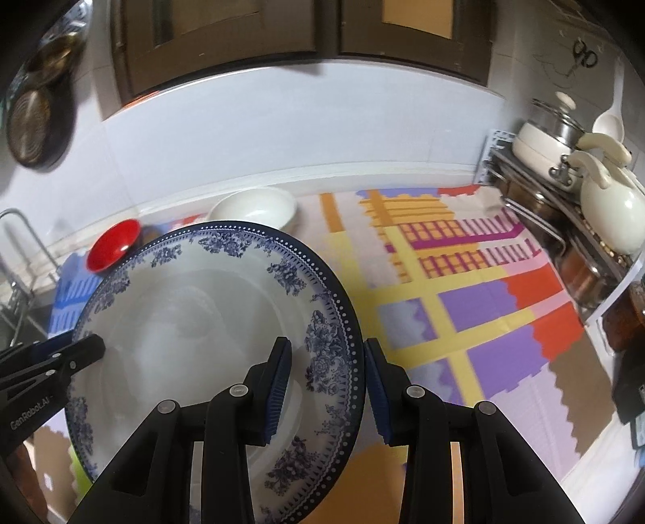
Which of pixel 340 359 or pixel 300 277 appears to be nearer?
pixel 340 359

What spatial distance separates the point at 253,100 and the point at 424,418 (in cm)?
38.8

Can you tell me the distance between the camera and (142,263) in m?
0.152

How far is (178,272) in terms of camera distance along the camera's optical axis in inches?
6.04

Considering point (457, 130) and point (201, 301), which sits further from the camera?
point (457, 130)

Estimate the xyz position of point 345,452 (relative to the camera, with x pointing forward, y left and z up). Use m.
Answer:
(0.083, -0.008, -0.072)

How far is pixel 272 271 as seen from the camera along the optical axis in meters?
0.143

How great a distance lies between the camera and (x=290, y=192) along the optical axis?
394 mm

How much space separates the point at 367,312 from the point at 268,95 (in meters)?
0.324

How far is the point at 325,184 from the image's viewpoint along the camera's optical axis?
39.7 cm

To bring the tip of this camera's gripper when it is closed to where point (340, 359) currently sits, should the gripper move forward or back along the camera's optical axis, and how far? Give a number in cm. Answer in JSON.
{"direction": "back", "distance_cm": 2.3}

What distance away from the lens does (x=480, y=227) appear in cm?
37.6

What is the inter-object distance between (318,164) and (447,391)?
375 mm

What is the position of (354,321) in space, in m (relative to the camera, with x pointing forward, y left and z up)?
(0.114, -0.013, -0.021)

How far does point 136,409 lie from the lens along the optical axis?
101 mm

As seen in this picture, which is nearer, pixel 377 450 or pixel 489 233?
pixel 377 450

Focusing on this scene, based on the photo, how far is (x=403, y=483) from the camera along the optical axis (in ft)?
0.502

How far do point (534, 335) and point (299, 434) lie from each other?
0.324 m

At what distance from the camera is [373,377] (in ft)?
0.303

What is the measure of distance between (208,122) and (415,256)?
359 millimetres

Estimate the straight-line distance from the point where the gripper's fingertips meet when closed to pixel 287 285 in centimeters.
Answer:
4.0

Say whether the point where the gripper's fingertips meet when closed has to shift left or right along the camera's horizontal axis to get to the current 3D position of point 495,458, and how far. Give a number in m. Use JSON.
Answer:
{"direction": "right", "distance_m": 0.045}

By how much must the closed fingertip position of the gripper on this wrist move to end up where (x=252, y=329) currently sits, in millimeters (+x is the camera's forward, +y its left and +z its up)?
(2, 42, 8)

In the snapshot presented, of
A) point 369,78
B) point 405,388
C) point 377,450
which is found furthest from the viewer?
point 369,78

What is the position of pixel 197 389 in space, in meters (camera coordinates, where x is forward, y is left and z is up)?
(0.112, 0.070, -0.061)

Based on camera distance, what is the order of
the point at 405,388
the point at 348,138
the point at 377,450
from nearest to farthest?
the point at 405,388 → the point at 377,450 → the point at 348,138
